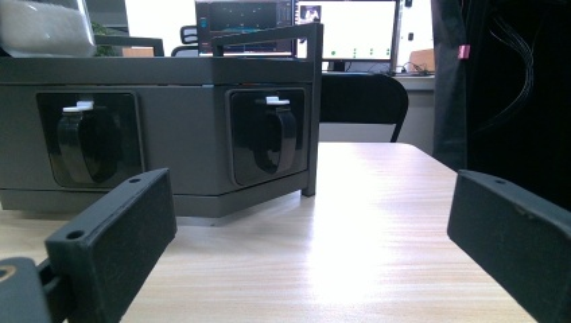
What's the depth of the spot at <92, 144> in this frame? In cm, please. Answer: 17.6
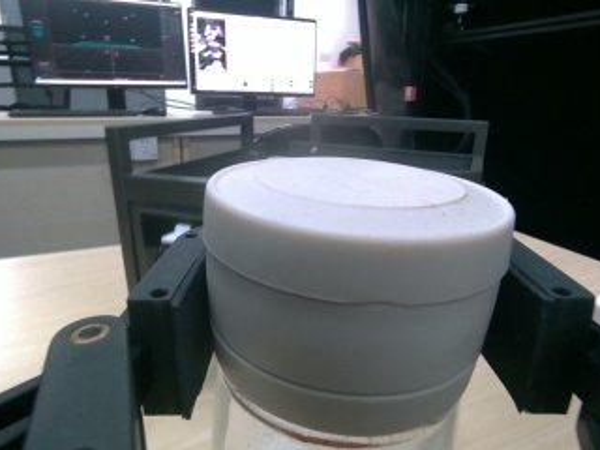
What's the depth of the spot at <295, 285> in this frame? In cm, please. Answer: 6.3
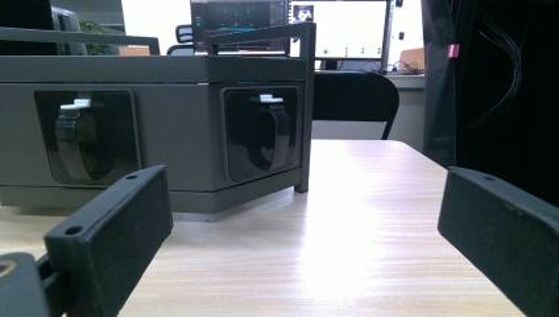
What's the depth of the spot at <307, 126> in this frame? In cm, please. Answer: 23.6
